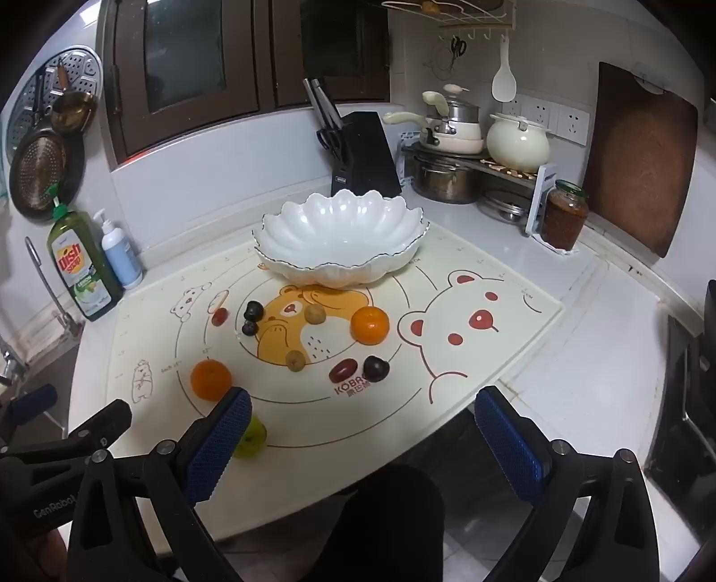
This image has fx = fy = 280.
the surface at (243, 263) camera range = 47.8 centimeters
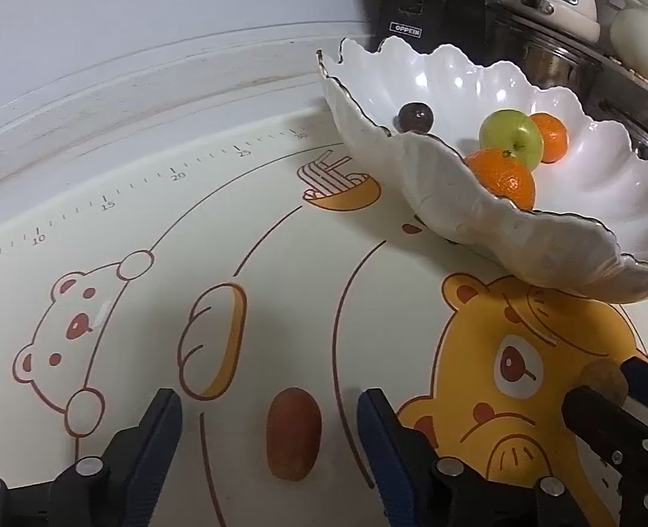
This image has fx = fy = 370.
the surface at (136, 396) camera range = 11.8 centimeters
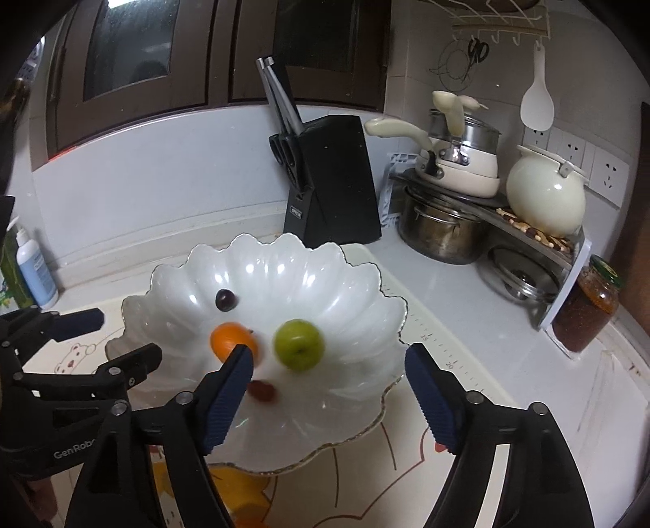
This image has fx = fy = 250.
the surface at (428, 182) camera range = 41.1 centimeters
